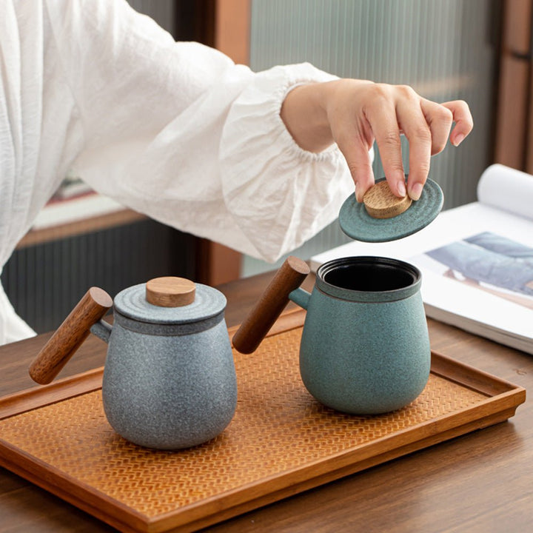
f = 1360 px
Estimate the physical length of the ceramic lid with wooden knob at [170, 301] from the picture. 76 mm
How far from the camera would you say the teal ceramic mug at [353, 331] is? 980 mm
